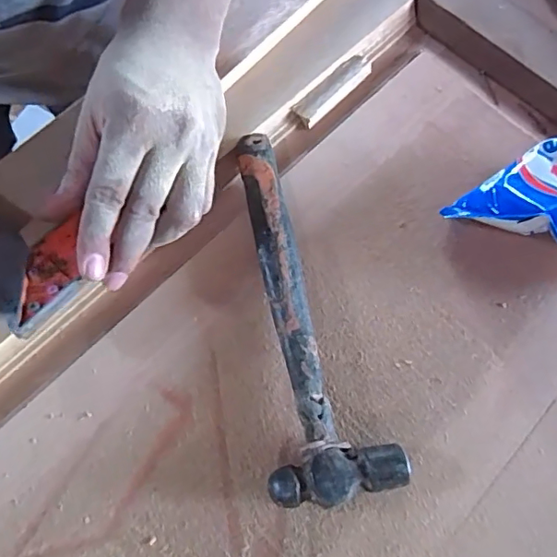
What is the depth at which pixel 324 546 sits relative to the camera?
0.984 ft

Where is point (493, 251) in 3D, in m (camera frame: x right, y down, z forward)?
(0.151, -0.019, 0.368)

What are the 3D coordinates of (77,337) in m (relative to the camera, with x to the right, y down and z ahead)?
(-0.133, 0.039, 0.348)

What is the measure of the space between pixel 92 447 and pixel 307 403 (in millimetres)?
131

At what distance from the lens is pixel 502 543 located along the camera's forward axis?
0.30 meters

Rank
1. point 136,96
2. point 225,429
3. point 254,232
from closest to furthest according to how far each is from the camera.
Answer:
point 136,96
point 225,429
point 254,232

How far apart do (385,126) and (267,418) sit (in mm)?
232

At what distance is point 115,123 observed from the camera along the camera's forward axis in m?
0.29

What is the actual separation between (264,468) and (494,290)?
0.19m

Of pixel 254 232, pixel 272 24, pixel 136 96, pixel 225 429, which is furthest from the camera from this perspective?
pixel 272 24

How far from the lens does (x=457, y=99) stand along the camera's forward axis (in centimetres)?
41.4

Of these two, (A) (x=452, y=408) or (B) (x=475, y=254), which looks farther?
(B) (x=475, y=254)

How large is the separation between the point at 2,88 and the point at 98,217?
347 mm

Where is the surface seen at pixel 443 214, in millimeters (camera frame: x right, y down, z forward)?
(116, -45, 369)

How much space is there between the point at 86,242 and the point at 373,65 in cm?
27.1

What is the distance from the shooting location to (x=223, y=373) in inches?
13.14

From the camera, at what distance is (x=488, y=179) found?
36.6 cm

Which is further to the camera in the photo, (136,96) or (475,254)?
(475,254)

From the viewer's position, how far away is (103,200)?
0.30 meters

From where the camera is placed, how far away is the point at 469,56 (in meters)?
0.43

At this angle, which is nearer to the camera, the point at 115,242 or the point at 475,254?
the point at 115,242

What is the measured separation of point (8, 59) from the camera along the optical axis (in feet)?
1.69

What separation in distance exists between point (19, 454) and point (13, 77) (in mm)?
399
